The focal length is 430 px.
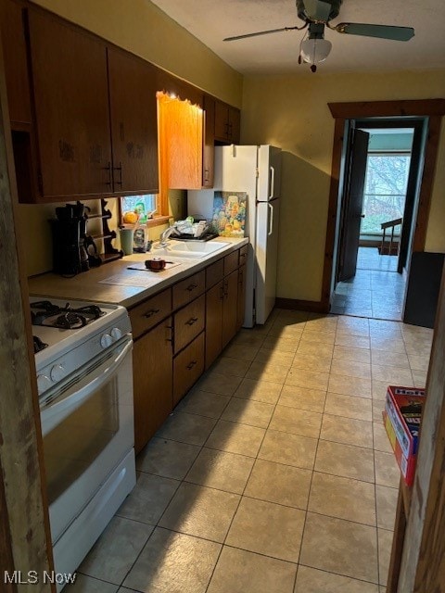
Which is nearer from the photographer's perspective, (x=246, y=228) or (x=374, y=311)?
(x=246, y=228)

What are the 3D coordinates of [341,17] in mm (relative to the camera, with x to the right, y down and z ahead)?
(767, -1801, 2797)

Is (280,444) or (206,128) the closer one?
(280,444)

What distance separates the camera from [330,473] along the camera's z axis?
2.23m

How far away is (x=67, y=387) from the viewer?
1443 millimetres

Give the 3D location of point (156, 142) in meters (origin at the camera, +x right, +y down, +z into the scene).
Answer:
(-0.43, -0.99, 2.79)

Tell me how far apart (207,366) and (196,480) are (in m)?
1.13

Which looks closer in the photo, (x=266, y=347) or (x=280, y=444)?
(x=280, y=444)

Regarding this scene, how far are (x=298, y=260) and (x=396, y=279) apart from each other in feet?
7.87

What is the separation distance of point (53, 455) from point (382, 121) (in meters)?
6.43

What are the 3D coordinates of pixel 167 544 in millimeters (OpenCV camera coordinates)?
(-226, 1017, 1781)

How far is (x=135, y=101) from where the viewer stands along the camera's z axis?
2.52 metres

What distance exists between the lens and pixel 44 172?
1.87 meters

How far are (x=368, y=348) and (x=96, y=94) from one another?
2952mm

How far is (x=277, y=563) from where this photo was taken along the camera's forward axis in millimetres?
1706

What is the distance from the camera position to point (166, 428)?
102 inches

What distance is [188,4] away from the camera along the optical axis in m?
2.62

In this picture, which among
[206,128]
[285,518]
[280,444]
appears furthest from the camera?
[206,128]

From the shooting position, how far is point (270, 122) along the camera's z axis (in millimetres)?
4527

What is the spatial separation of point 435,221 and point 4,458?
14.2 feet

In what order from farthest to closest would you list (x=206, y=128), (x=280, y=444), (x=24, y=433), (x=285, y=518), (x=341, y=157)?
(x=341, y=157) > (x=206, y=128) > (x=280, y=444) > (x=285, y=518) > (x=24, y=433)

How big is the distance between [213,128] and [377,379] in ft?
8.22

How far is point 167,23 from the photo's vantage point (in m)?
2.82
